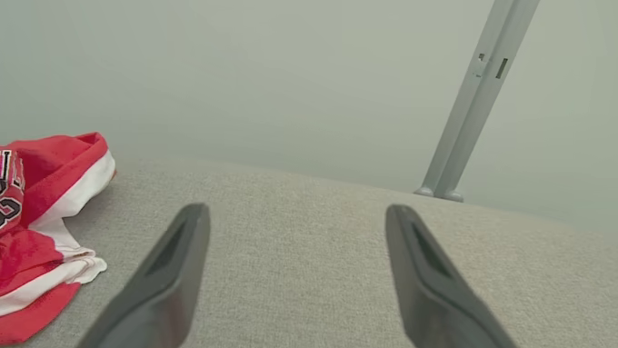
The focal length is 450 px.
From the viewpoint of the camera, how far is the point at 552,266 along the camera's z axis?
449mm

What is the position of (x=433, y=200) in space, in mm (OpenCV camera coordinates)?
(152, 33, 551)

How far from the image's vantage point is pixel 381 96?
792 millimetres

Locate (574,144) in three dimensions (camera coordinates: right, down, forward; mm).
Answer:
(501, -56, 860)

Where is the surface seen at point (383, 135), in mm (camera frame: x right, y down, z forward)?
(135, -70, 826)

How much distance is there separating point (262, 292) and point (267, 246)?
55mm

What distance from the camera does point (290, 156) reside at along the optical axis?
833 mm

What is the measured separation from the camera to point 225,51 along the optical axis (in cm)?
74.0

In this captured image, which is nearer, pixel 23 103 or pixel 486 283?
pixel 486 283

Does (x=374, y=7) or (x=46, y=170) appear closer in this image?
(x=46, y=170)

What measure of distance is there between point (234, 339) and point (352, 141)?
1.925ft

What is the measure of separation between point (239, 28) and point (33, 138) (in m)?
0.431

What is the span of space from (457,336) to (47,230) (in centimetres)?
33.2

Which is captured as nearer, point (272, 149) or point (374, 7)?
point (374, 7)

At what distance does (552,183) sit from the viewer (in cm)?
89.9

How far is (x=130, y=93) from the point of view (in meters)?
0.759

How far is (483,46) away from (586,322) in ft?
1.704

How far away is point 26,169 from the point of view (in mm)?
297

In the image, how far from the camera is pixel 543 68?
794 millimetres

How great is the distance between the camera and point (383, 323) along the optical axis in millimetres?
321

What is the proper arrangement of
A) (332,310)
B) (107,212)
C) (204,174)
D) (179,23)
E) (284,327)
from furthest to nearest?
(179,23) > (204,174) > (107,212) > (332,310) > (284,327)

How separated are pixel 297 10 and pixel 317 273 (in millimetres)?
500

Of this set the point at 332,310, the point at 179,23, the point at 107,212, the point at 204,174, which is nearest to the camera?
the point at 332,310
